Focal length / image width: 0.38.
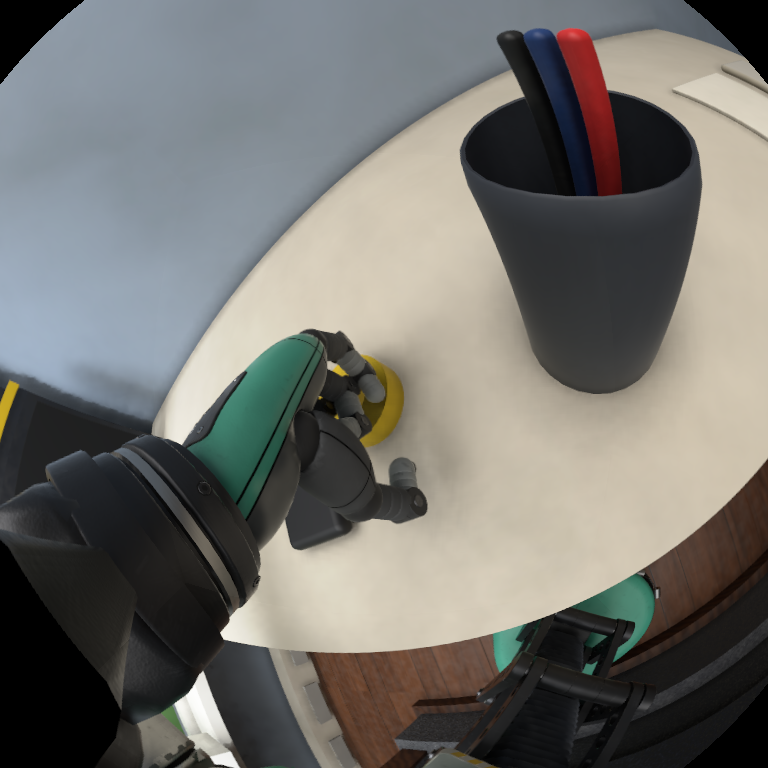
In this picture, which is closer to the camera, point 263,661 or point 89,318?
point 89,318

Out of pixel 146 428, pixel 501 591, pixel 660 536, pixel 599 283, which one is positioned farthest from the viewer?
pixel 146 428

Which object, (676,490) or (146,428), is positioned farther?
(146,428)

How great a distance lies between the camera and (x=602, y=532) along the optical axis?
0.113 meters

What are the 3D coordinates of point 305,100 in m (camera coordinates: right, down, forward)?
(-0.129, -0.465, 0.309)

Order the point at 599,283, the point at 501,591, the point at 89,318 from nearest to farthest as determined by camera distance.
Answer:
the point at 599,283
the point at 501,591
the point at 89,318

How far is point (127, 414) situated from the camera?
70.5 centimetres

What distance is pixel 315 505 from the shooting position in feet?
0.698

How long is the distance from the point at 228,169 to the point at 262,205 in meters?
0.100

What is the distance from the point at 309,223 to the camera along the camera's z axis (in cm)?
44.7

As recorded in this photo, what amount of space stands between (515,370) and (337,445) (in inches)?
5.05

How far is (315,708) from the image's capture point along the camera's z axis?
2.958 ft

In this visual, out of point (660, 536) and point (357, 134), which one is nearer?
point (660, 536)

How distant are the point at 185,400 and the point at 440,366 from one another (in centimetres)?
61.1

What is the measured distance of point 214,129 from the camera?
293mm

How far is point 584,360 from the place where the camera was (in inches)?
4.35

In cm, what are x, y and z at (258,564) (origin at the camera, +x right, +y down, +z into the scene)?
(-3.6, 5.1, 6.7)

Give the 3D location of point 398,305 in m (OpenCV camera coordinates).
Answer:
(0.013, -0.069, 0.253)

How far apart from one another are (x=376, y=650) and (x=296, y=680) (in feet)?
5.892

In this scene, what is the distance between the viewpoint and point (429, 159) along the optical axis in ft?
1.020

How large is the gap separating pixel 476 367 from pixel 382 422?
7.5 cm

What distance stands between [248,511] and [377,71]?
0.602 m

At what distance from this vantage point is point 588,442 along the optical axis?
0.134 meters
